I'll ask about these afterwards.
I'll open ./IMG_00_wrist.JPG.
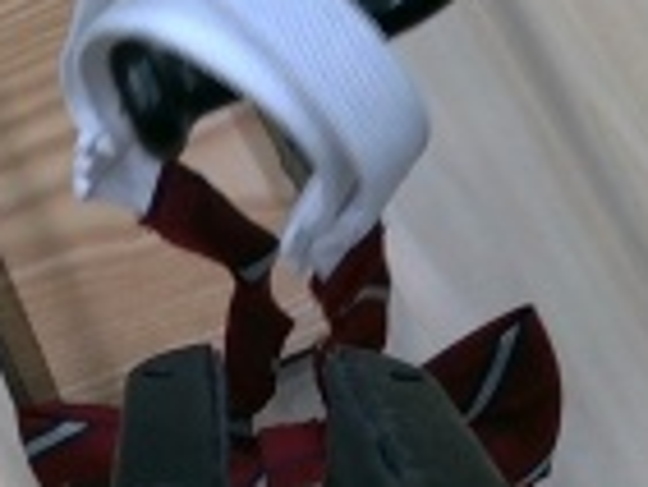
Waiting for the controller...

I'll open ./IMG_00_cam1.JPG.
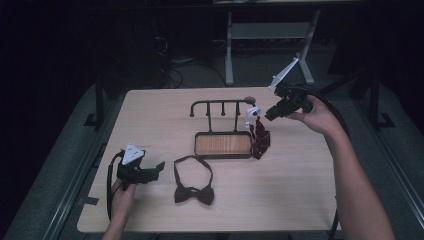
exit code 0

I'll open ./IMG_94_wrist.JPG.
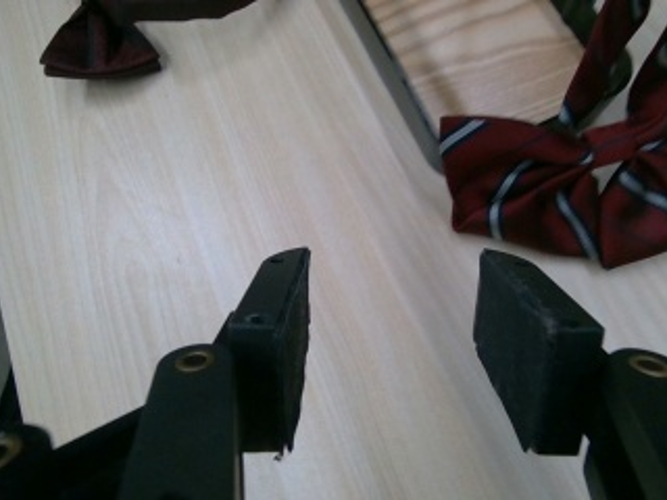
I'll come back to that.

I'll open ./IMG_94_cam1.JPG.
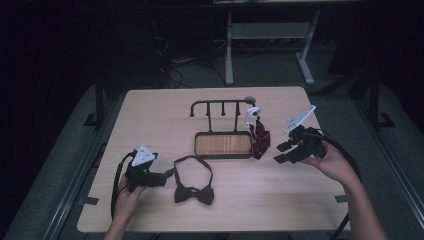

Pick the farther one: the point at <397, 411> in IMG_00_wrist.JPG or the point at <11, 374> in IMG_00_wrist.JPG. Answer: The point at <11, 374> in IMG_00_wrist.JPG.
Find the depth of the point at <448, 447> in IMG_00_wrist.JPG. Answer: Around 3.3 inches.
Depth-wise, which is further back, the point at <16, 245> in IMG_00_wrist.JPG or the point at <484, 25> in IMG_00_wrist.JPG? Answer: The point at <484, 25> in IMG_00_wrist.JPG.
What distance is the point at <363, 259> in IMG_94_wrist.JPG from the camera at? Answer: Around 8.7 inches.
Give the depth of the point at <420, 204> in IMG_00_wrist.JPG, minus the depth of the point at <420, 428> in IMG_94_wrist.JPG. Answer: 4.3 inches.
